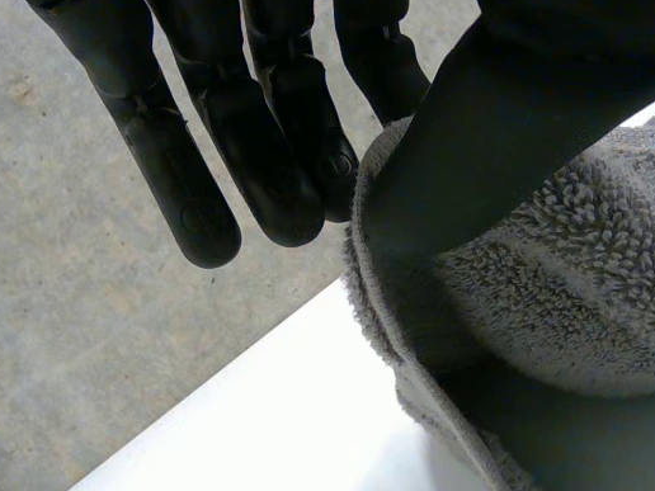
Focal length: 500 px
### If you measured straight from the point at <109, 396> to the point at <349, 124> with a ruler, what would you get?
46.7 cm

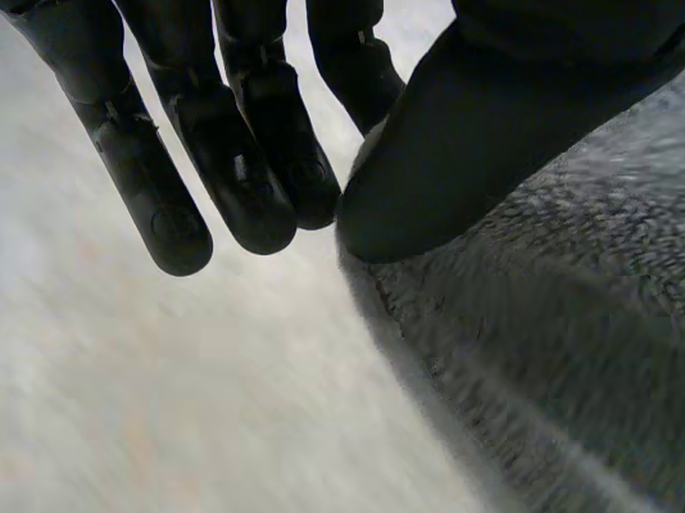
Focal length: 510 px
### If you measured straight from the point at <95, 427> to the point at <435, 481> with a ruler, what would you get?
38.7 cm

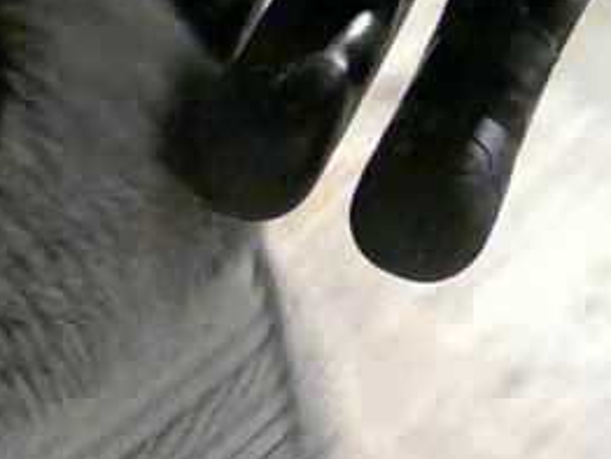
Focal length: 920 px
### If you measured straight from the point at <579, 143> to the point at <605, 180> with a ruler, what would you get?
4.5 cm

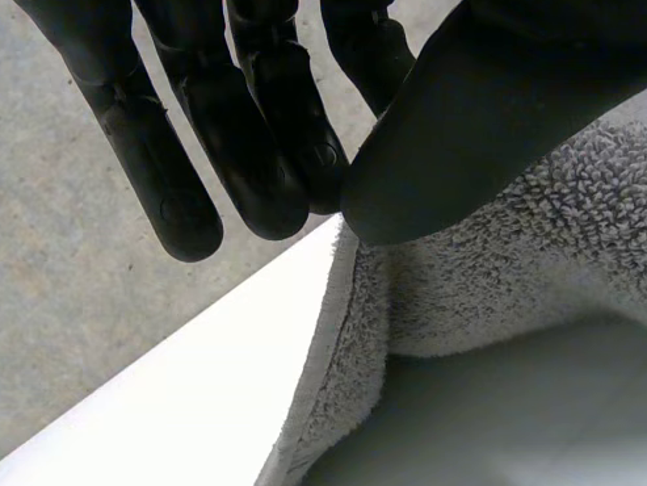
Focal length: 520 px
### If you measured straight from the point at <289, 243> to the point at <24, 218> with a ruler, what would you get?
31.9 cm

